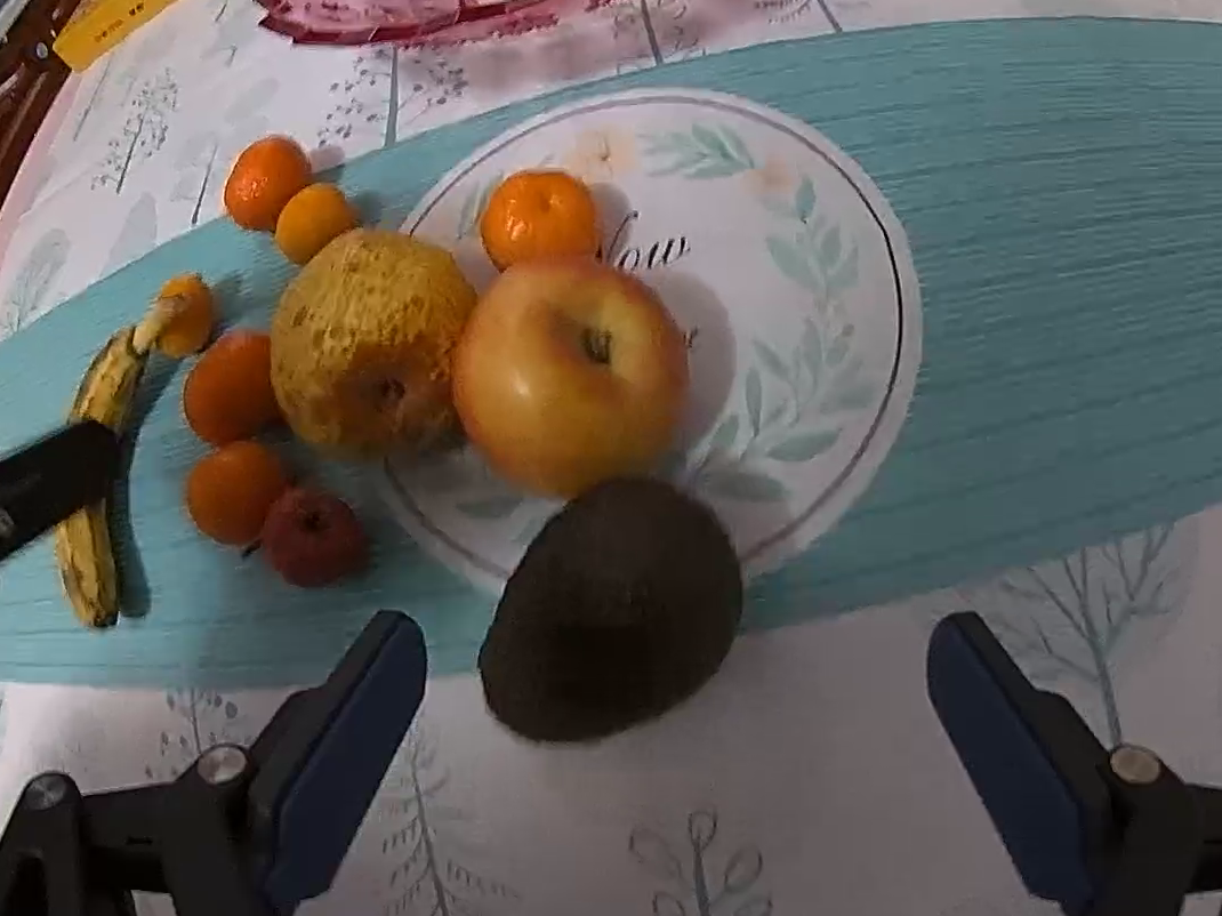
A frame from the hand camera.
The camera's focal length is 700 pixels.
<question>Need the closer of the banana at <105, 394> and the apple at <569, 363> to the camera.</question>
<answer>Should be the apple.</answer>
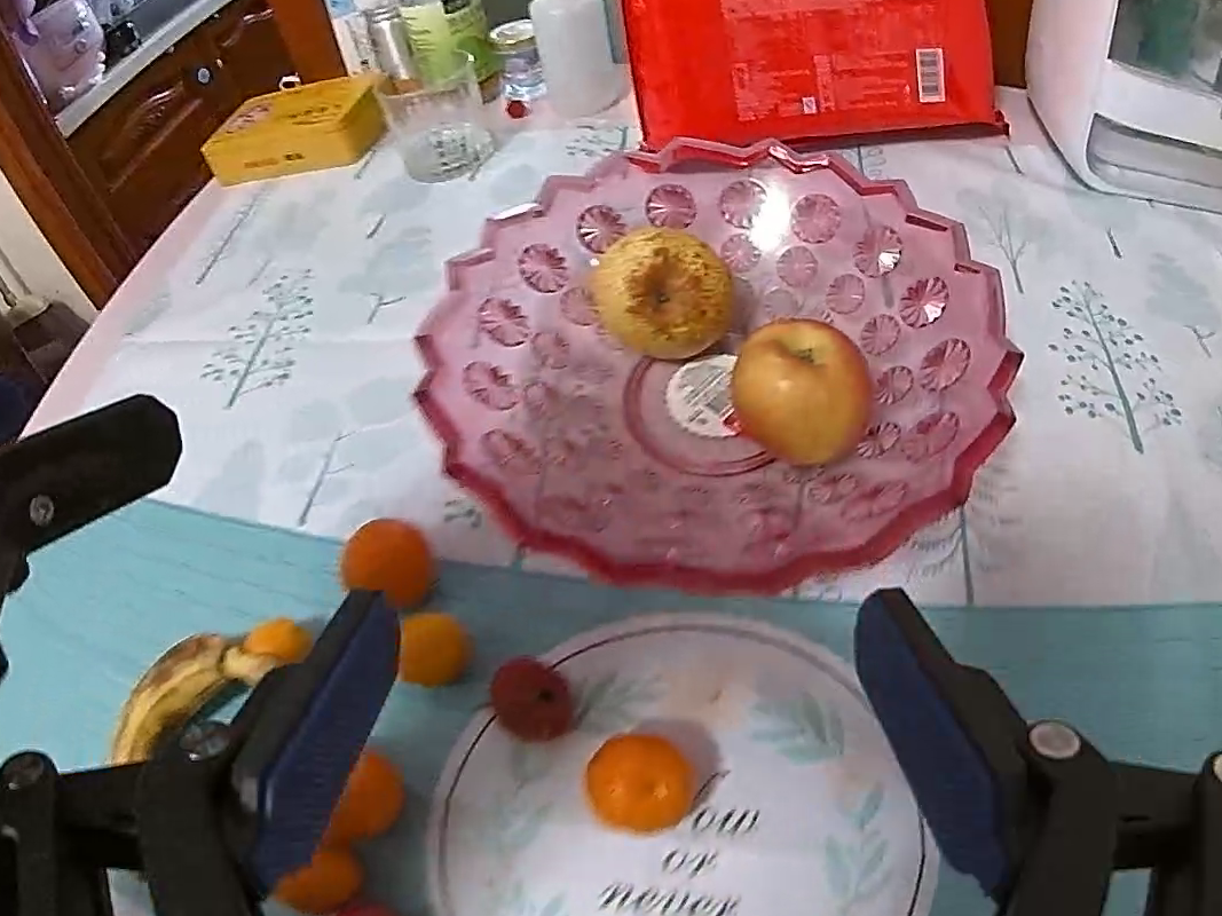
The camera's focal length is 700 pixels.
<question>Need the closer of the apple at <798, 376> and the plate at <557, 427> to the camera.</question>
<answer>Should be the apple.</answer>
